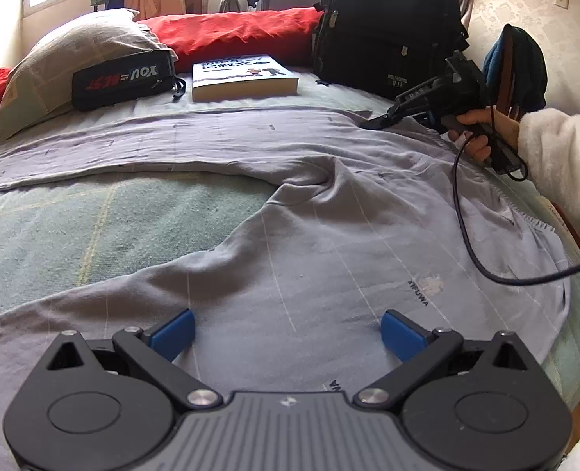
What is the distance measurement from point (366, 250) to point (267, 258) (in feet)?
0.216

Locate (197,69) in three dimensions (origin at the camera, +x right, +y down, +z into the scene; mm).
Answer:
(-197, -358, 532)

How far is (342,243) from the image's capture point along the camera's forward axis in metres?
0.195

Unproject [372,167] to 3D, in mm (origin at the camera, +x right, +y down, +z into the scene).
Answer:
(80, -66, 271)

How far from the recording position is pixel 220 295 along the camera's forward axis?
0.522ft

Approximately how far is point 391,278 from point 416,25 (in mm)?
601

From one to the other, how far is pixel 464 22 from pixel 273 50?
1585 millimetres

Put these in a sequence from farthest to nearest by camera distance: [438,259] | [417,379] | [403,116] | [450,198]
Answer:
[403,116] → [450,198] → [438,259] → [417,379]

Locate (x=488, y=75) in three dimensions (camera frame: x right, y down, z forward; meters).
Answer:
(0.811, -0.661, 0.854)

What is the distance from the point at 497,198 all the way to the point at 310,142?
0.222 m

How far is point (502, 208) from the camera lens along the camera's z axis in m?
0.260

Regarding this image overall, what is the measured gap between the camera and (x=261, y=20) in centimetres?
71.2

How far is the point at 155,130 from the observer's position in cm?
32.3

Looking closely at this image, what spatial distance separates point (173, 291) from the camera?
0.156m

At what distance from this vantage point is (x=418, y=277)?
18.0 centimetres

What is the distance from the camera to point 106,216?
198mm

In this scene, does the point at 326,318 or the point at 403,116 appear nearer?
the point at 326,318

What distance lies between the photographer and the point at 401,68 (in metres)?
0.525

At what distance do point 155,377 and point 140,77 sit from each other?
0.561 m

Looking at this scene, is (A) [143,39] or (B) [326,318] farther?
(A) [143,39]

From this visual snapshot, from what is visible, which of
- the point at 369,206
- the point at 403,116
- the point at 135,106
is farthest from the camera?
the point at 135,106

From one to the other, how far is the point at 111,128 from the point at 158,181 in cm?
19.8

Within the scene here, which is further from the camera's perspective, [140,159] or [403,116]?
[403,116]
